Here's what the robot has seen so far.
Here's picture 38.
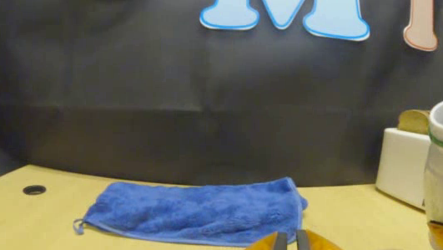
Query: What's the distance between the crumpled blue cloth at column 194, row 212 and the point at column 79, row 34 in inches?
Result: 21.3 inches.
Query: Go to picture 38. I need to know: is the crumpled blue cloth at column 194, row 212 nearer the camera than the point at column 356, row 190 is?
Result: Yes.
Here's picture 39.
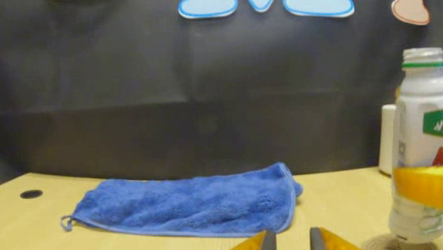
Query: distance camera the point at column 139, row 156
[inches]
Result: 24.5 inches.
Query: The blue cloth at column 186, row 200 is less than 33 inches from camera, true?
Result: Yes.
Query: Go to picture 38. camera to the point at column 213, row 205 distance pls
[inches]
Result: 17.7 inches.
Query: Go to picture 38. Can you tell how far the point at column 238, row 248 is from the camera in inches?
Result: 14.6 inches.
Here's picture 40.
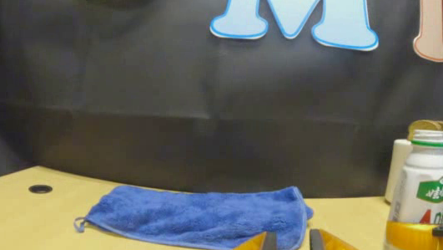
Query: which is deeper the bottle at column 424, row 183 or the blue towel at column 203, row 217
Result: The blue towel.
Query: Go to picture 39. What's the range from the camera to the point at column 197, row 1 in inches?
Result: 22.2 inches.
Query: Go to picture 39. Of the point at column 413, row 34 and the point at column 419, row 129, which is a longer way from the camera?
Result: The point at column 413, row 34.
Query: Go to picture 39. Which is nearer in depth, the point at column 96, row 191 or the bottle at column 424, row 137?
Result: The bottle at column 424, row 137.
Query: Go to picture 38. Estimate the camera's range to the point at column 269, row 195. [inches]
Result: 19.6 inches.
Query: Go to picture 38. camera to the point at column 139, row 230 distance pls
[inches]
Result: 15.4 inches.
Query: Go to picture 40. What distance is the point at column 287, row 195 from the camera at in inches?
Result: 20.3 inches.
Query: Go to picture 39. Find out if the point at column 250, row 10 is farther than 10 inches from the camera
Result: Yes.
